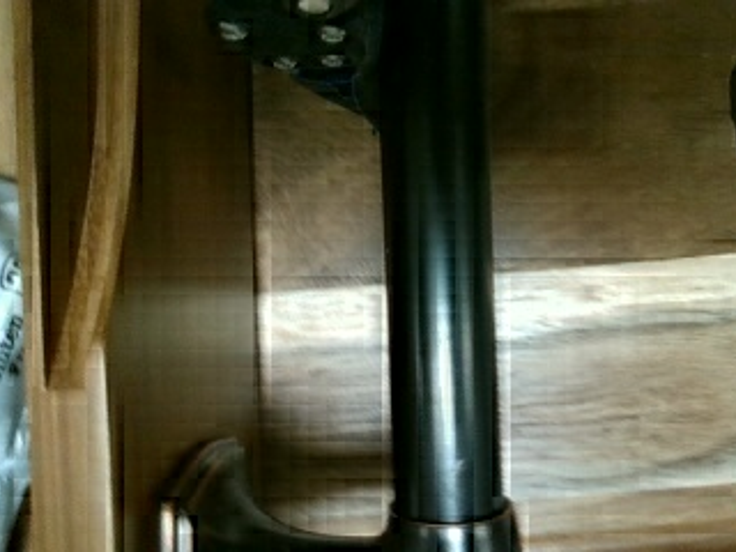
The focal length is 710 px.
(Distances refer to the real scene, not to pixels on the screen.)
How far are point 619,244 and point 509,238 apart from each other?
3.1cm

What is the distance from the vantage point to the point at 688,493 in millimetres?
197

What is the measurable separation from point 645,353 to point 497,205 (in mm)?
59

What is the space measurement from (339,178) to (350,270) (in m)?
0.03

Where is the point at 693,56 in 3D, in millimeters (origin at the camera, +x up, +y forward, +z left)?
(62, 193, -91)

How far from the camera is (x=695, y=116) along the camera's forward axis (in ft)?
0.63

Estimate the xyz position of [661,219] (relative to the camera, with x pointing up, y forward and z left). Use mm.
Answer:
(16, 195, -83)

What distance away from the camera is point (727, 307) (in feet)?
0.64

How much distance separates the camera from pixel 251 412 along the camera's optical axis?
0.19m

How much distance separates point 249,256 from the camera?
0.645 ft

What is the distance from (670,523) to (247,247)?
14.2 centimetres

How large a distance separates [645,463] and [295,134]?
13.6 centimetres

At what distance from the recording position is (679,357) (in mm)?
196

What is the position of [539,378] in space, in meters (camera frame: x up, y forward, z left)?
(-0.029, 0.198, -0.048)

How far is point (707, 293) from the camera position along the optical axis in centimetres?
19.5

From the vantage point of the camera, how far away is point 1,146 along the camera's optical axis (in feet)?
0.67

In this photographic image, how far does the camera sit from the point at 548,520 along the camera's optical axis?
0.20 metres

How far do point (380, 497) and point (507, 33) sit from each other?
13.5 centimetres
